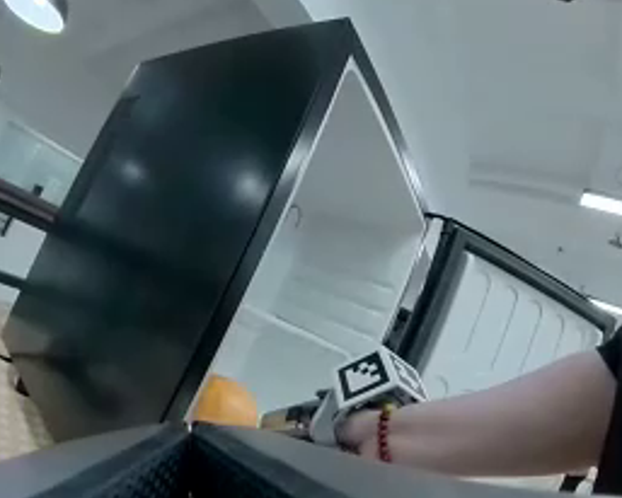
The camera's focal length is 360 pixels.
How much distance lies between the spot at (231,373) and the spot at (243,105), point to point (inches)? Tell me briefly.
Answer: About 19.2 inches, straight-line.
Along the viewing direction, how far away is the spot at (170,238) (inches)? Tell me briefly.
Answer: Depth: 11.8 inches.
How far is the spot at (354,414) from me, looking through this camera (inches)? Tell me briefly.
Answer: 14.7 inches.
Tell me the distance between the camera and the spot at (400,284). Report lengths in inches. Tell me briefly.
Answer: 24.2 inches from the camera.
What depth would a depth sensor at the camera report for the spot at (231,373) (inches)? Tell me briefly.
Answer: About 25.1 inches.
